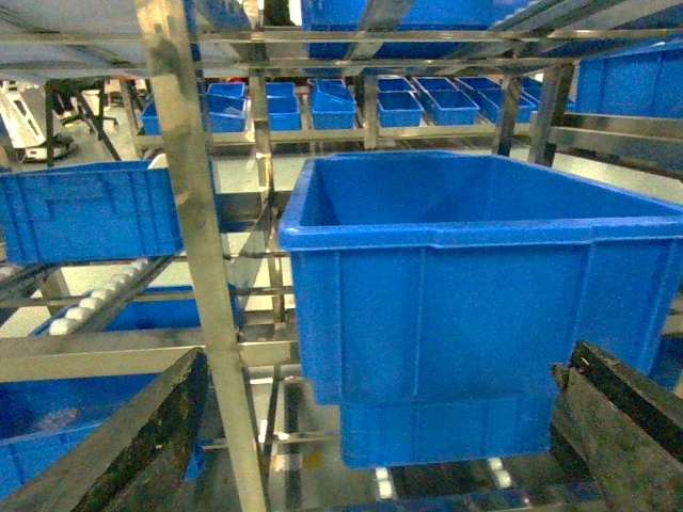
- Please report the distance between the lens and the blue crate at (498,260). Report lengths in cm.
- Close to 34.0 centimeters.
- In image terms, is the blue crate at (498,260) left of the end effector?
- no
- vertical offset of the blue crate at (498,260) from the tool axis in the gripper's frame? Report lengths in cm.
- It's 9.8 centimeters down in the gripper's frame.
